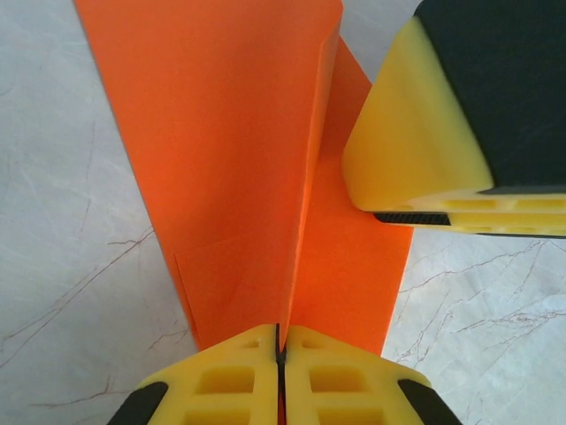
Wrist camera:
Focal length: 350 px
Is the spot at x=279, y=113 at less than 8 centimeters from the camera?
no

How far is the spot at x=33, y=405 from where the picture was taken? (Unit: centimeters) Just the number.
8.3

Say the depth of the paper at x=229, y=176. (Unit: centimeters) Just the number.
11.5

